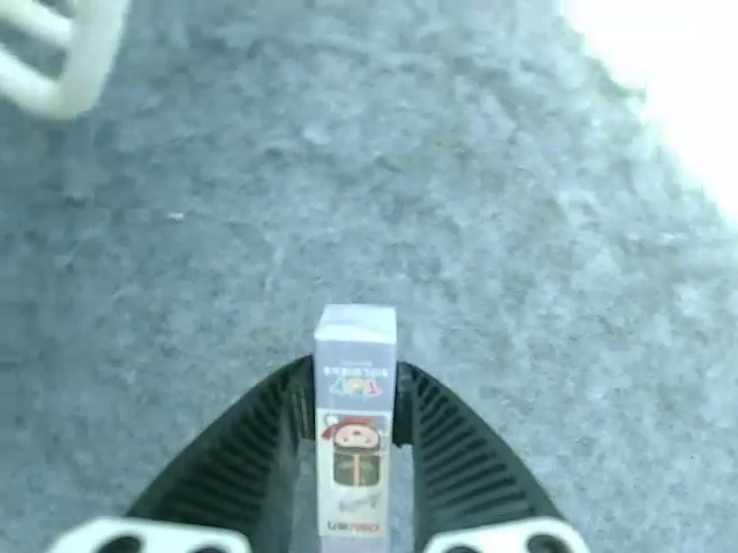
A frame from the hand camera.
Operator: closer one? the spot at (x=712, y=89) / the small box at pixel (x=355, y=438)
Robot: The small box at pixel (x=355, y=438) is nearer the lens.
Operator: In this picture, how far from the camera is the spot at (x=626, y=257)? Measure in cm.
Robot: I'd say 15.1 centimetres.
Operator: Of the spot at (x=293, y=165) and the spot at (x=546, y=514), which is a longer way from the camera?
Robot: It's the spot at (x=293, y=165).
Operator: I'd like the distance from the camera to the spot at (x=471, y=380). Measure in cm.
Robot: 15.4 centimetres from the camera.
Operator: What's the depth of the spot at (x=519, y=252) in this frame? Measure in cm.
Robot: That's 14.9 centimetres.
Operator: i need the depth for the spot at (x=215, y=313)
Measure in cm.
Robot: Its depth is about 14.8 centimetres.
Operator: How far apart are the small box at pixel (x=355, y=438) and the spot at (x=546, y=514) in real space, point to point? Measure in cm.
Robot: Around 4.9 centimetres.
